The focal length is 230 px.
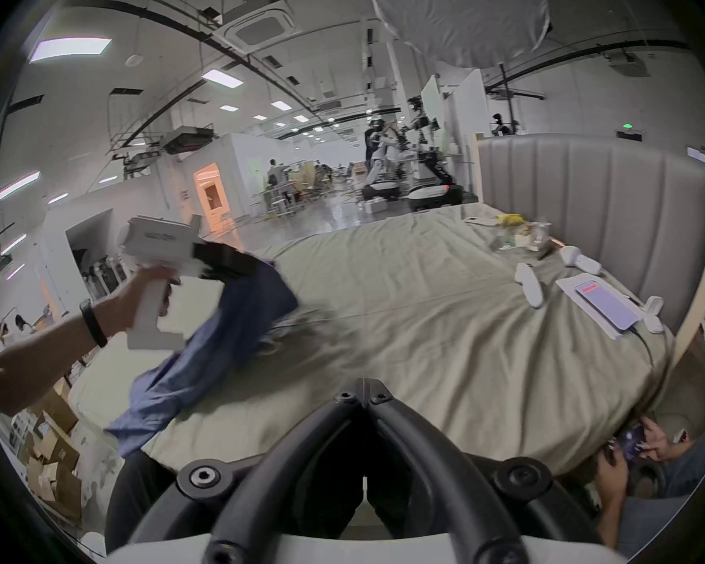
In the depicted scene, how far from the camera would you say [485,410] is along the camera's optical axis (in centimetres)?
24.4

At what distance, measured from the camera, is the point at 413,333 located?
41.6cm

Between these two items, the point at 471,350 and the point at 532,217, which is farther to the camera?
the point at 532,217

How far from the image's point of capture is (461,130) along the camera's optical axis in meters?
2.825

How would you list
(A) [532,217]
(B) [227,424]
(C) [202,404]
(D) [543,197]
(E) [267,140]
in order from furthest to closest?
(E) [267,140], (A) [532,217], (D) [543,197], (C) [202,404], (B) [227,424]

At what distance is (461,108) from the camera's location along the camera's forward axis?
2494 mm

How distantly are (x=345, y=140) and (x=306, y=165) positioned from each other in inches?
58.88

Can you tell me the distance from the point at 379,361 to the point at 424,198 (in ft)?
8.478

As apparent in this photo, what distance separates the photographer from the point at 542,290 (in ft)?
1.224

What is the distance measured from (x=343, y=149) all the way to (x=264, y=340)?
732.1cm

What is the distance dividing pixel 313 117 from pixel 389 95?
2.549 metres

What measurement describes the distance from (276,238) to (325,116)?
538.0 centimetres

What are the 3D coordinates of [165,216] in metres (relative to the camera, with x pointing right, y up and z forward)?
(-5.960, 2.080, 5.623)

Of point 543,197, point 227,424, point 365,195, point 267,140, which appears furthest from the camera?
point 267,140

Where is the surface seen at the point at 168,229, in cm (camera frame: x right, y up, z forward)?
(-25.4, 7.2, 24.8)

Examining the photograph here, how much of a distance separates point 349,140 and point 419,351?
7.593 meters

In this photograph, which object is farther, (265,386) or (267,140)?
(267,140)

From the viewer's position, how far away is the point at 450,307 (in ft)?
1.479

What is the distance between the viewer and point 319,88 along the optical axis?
19.232 feet

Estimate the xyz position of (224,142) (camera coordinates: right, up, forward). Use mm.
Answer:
(-4038, 4301, 5642)

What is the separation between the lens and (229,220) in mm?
6557

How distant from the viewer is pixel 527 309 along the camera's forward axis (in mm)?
374

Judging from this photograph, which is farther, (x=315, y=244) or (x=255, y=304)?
(x=315, y=244)
